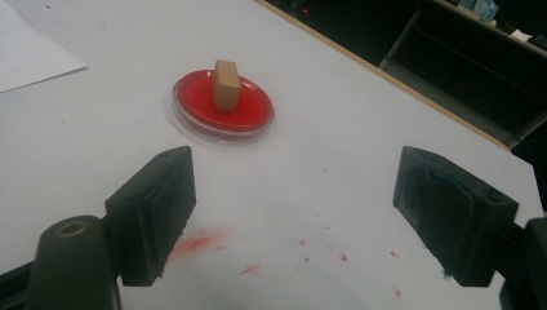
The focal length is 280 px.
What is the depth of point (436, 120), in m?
0.371
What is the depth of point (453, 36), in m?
1.379
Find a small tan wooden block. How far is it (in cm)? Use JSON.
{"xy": [226, 87], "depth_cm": 18.9}
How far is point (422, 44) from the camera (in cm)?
146.3
